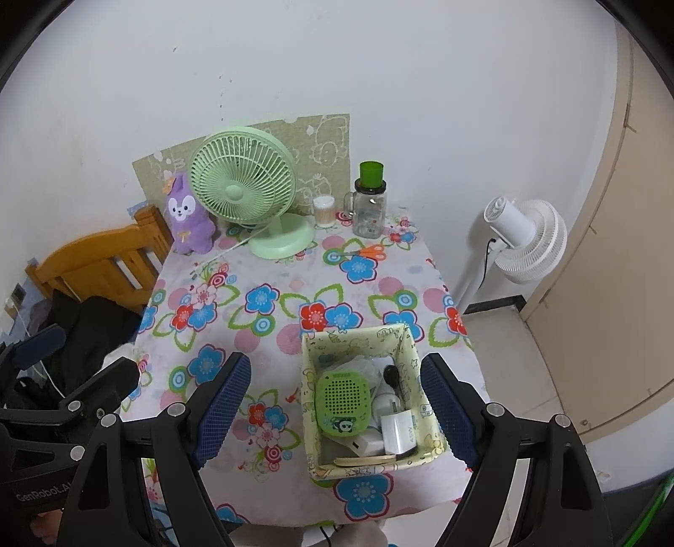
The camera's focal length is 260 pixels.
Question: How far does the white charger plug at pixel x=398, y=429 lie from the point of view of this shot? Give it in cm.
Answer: 28.9

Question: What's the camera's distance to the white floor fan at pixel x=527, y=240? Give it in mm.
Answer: 610

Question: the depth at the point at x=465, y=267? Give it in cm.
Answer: 98.6

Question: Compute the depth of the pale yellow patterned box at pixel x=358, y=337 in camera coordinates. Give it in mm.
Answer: 365

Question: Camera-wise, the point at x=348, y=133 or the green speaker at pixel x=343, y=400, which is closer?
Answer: green speaker at pixel x=343, y=400

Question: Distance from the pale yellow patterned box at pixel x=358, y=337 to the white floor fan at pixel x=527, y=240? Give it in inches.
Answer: 24.8

